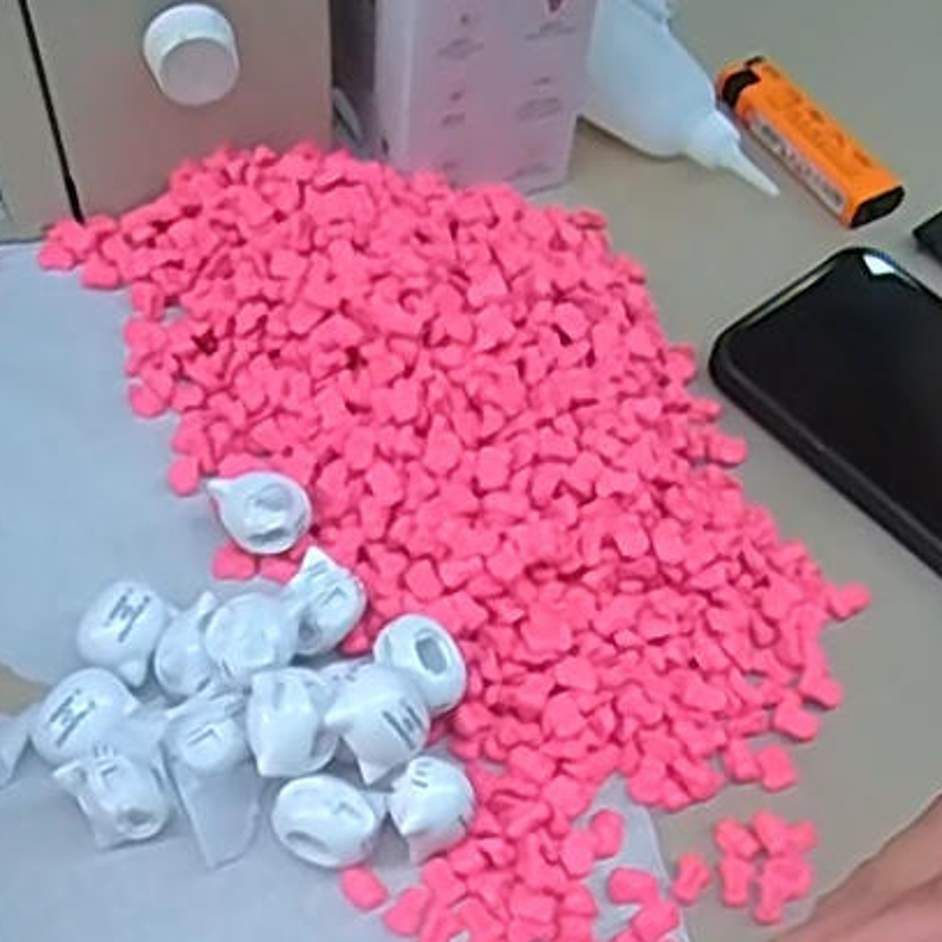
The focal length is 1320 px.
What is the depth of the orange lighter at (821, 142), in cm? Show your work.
Opposite edges: (727, 67), (885, 218)
Physical size ≈ 7.7 cm
Size in pixels = √((885 − 727)² + (218 − 67)²) = 219 px
Distance = focal length × physical size / size in pixels = 1320 × 7.7 / 219 = 46.4 cm
